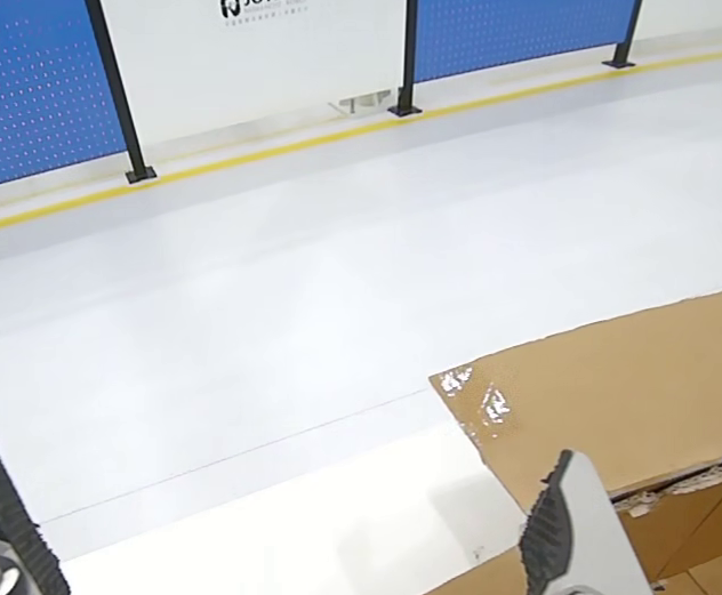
Input: what is distance of point 305,447 to the camera
Use feet. A rough figure will do.
Output: 5 ft
Input: Depth to the brown cardboard box at 666,384, please. Use feet. A rough figure will do.
Output: 1 ft
Input: Estimate the real-world distance between point 607,313 and the brown cardboard box at 666,384. Use feet. A rough figure will do.
Output: 5 ft
